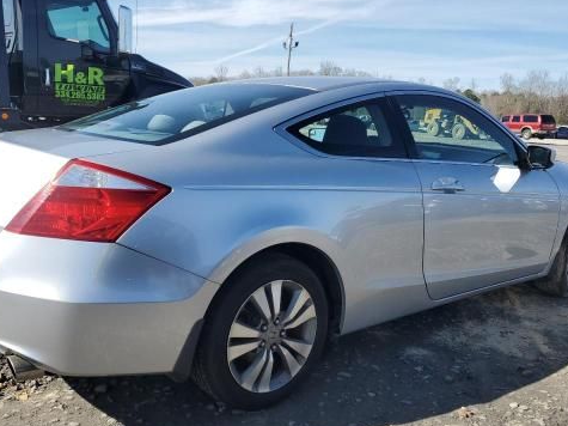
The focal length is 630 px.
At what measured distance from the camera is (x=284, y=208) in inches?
109

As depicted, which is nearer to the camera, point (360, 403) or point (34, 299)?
point (34, 299)

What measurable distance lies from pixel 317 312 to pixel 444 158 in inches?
52.1

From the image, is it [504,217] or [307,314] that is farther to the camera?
[504,217]

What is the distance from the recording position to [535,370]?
3.53 metres

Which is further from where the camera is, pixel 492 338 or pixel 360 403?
pixel 492 338

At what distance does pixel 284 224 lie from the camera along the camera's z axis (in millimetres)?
2750

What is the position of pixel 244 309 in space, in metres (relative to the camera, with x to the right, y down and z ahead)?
(-0.17, 0.43, 2.76)

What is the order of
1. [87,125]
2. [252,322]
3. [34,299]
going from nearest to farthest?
[34,299]
[252,322]
[87,125]

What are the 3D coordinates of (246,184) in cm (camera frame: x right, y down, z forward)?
(-16, -12, 270)

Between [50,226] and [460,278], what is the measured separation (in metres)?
2.42

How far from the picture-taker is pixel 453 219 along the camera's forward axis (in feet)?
11.8

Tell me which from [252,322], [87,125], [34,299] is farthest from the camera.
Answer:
[87,125]

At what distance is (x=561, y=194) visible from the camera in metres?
4.47

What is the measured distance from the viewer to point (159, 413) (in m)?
2.88

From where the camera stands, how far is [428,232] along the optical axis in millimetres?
3454

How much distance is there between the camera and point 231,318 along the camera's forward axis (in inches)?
105

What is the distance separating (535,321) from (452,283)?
3.32ft

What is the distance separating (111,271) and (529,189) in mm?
2964

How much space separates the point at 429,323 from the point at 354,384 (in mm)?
1110

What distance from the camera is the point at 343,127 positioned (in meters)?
3.29

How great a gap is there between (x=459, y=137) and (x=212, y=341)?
2233 mm

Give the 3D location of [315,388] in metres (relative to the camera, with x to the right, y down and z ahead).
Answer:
(0.16, 0.89, 3.17)
